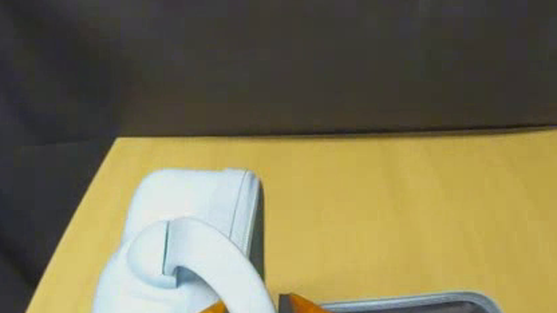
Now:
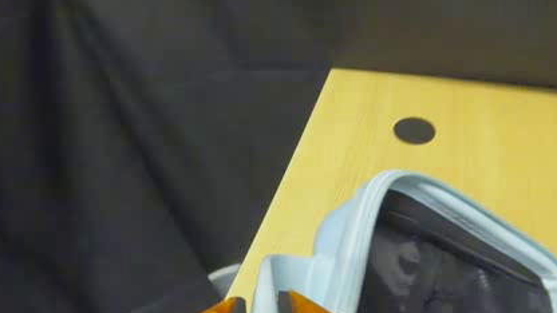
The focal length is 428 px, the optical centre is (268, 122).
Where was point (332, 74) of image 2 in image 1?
[117, 142]
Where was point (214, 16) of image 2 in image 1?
[10, 100]
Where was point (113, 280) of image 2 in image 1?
out of view
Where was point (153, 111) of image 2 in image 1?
out of view
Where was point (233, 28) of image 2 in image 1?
[26, 109]
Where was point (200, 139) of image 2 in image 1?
[22, 203]
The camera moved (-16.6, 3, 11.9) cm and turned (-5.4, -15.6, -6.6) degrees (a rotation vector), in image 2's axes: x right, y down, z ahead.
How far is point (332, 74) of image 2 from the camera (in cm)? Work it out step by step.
Match in image 1: (117, 142)
Lens distortion: too large to triangulate
Depth ≈ 64.2 cm
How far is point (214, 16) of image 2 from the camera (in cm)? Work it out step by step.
Match in image 1: (10, 100)
Lens distortion: too large to triangulate
Depth ≈ 60.7 cm
